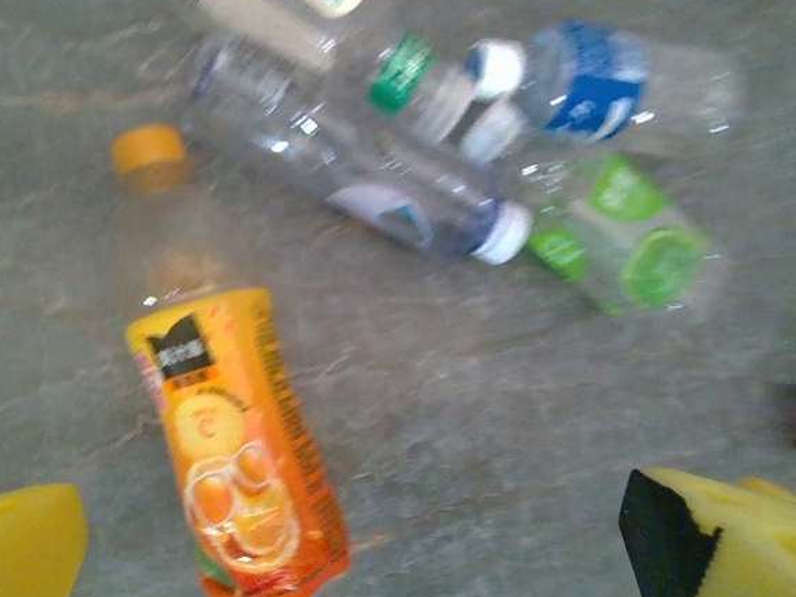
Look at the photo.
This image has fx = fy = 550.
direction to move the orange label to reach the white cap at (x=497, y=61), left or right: right
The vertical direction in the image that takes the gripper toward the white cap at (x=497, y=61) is up.
